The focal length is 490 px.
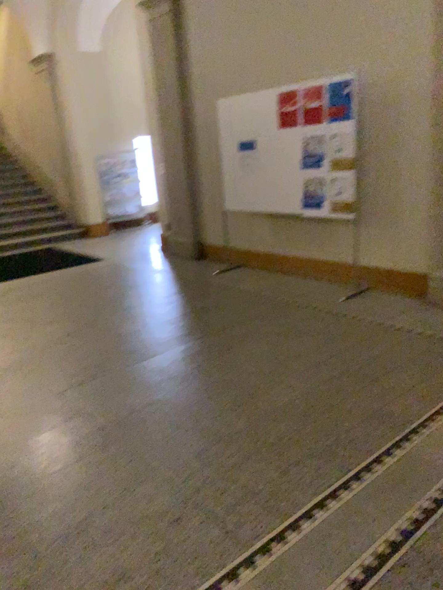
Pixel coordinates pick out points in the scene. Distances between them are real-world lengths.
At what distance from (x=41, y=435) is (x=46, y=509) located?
0.62 m

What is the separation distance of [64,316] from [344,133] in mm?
3108

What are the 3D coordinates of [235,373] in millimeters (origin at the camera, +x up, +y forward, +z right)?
(-558, 3209, 98)

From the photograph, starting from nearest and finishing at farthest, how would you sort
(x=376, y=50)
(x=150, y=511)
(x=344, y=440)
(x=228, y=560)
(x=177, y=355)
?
(x=228, y=560) → (x=150, y=511) → (x=344, y=440) → (x=177, y=355) → (x=376, y=50)

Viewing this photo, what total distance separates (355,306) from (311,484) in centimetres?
244

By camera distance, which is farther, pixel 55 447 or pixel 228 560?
pixel 55 447

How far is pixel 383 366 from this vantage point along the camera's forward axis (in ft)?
10.3

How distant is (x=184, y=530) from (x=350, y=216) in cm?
335

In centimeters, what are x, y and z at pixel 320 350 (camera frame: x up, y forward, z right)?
(-44, 347, 71)

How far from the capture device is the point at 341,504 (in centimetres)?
196

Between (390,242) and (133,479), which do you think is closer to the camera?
(133,479)

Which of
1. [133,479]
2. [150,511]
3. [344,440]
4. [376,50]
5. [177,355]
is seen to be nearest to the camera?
[150,511]

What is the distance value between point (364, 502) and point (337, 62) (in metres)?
3.83

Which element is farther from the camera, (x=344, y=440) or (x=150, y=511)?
(x=344, y=440)

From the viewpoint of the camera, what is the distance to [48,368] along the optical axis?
354 centimetres

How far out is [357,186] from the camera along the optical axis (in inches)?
178

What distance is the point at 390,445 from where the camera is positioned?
2285 millimetres

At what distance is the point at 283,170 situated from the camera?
492cm

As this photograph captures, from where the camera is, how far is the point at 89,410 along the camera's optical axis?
288cm

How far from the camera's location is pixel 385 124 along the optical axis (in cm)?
422

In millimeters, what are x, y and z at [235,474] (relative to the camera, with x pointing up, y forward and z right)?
(-845, 2215, 67)

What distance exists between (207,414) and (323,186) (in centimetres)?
267

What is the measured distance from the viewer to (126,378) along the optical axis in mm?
3273
